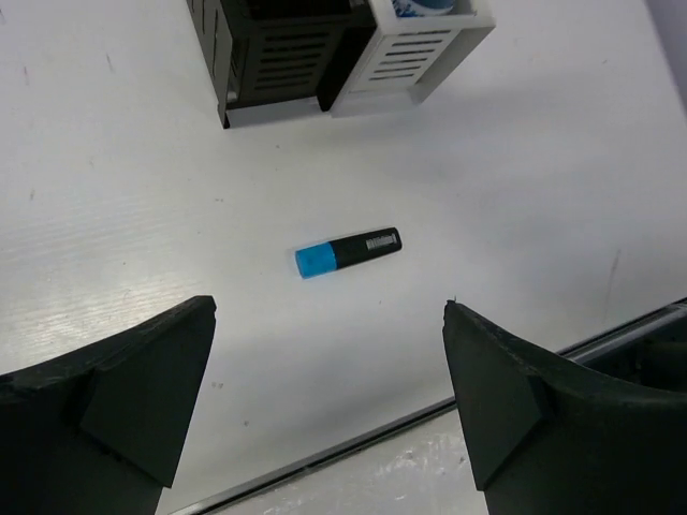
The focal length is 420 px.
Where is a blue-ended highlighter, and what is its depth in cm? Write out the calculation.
Position in the image: (330, 256)
Edges: (344, 238), (352, 263)
Span in pixels = √((352 − 344)² + (263 − 238)²) = 26 px
Real span ≈ 2.5 cm
Depth = focal length × real span / span in pixels = 420 × 2.5 / 26 = 40.4 cm
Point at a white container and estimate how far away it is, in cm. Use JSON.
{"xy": [411, 54], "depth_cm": 36.4}
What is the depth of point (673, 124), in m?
0.59
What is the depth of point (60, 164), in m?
0.34
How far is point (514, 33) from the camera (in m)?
0.52
